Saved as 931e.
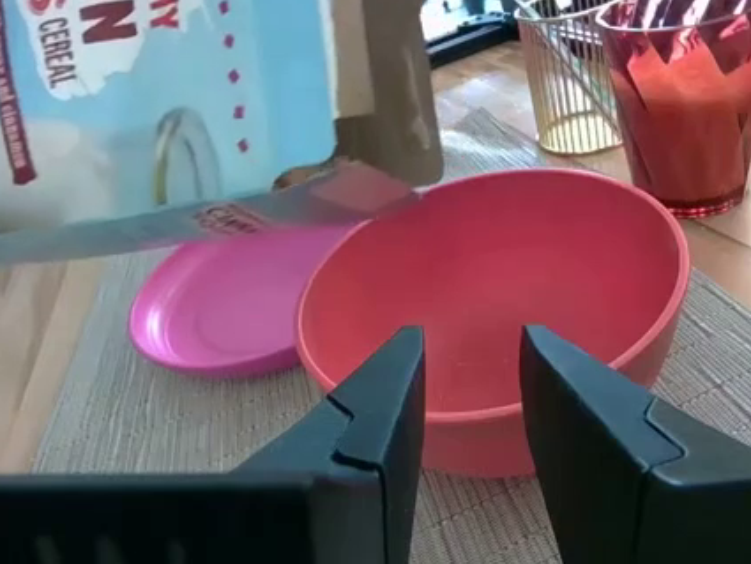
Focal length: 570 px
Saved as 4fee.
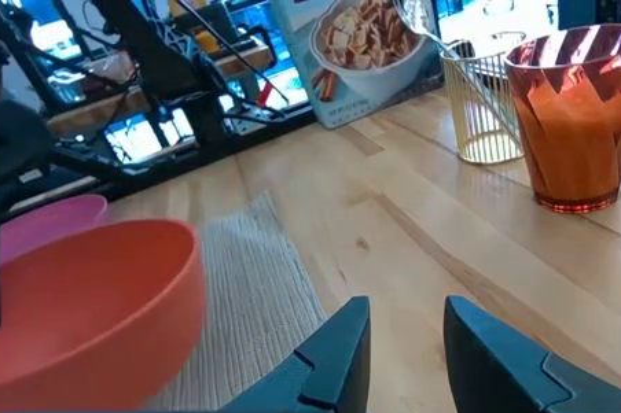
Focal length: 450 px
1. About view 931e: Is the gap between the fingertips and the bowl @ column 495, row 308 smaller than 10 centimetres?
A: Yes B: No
B
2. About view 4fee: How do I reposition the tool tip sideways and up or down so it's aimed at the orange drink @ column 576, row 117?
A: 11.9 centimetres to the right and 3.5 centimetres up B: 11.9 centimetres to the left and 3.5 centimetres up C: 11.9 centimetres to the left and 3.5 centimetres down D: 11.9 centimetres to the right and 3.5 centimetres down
A
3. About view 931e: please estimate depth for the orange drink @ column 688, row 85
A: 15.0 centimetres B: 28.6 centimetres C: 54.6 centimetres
B
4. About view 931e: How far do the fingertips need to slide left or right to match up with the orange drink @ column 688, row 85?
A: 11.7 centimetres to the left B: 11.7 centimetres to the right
B
